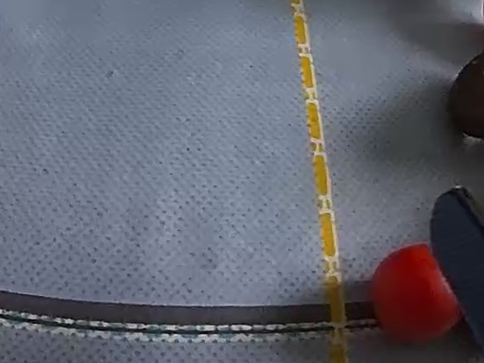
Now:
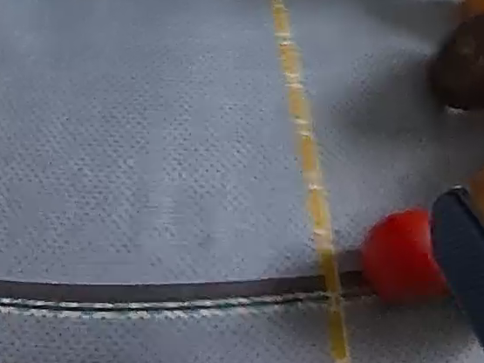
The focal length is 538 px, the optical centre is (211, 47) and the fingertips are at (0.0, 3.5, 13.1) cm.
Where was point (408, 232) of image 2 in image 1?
[419, 266]
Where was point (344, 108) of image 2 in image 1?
[361, 130]
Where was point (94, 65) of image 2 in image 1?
[102, 65]
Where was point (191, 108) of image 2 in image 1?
[202, 119]
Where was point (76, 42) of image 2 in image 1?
[84, 39]
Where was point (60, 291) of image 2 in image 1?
[55, 306]
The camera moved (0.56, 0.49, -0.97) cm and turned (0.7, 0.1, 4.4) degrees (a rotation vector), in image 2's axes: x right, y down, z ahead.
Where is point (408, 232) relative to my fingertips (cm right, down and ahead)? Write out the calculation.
Same point in image 1: (419, 266)
Lens distortion: too large to triangulate
Estimated depth ~ 13.4 cm
Right of the camera ~ 5.4 cm
Down from the camera ~ 5.1 cm
From the fingertips = (right, down, depth) - fingertips = (5.4, 5.1, 13.4) - (0.0, 3.5, 13.1) = (5.4, 1.6, 0.3) cm
Is that point where the fingertips would close? no
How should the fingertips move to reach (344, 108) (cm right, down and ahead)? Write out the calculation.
Same point in image 1: (361, 130)
Lens distortion: too large to triangulate
Estimated depth ~ 18.9 cm
Right of the camera = (x - centre x) * depth / focal length = (344 - 211) * 18.9 / 538 = 4.7 cm
Down from the camera = (y - centre y) * depth / focal length = (108 - 47) * 18.9 / 538 = 2.1 cm
From the fingertips = (right, down, depth) - fingertips = (4.7, 2.1, 18.9) - (0.0, 3.5, 13.1) = (4.7, -1.4, 5.8) cm
Is that point where the fingertips would close? no
